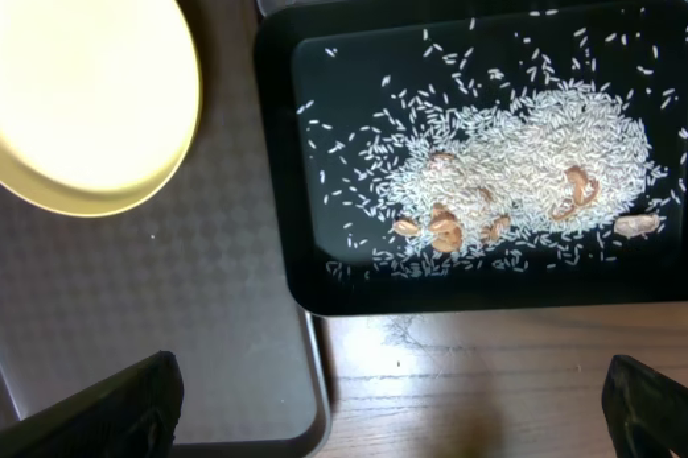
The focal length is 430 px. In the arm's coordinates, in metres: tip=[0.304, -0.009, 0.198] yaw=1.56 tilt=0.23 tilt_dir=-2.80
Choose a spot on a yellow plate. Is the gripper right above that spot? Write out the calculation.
Yellow plate: at (83, 66)
Spot straight below the gripper: (413, 221)
Gap right in the picture ≈ -0.226 m
Gap up in the picture ≈ 0.104 m
Picture right, in the arm's axes = (cos(yaw), sin(yaw)) = (cos(1.56), sin(1.56)) = (0.011, 1.000)
Picture up, in the arm's axes = (-sin(yaw), cos(yaw)) = (-1.000, 0.011)
Move = gap right × picture right + gap up × picture up = -0.226 × (0.011, 1.000) + 0.104 × (-1.000, 0.011) = (-0.106, -0.225) m
Target = tip + move = (0.304, -0.009) + (-0.106, -0.225) = (0.198, -0.234) m
Length of the move = √((-0.106)² + (-0.225)²) = 0.249 m
Lined up (within 0.02 m)? 0.249 ≥ 0.02, so no
